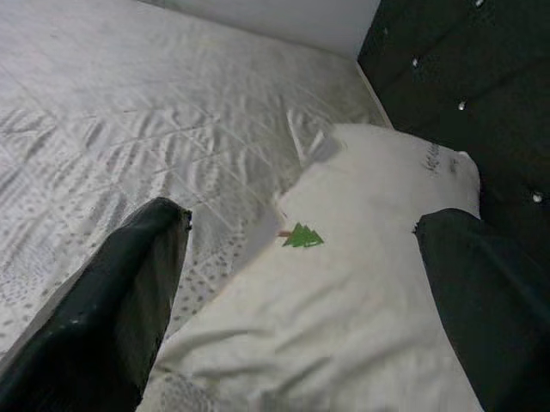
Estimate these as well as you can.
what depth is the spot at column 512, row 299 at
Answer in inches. Maybe 2.6 in.
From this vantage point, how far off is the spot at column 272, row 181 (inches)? I'd estimate 27.2 in.
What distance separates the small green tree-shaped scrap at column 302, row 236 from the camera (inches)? Roughly 16.5 in from the viewpoint.
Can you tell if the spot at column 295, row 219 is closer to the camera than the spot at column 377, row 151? Yes.
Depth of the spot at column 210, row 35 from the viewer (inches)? Around 44.9 in.
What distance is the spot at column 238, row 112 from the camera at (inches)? Maybe 33.0 in.
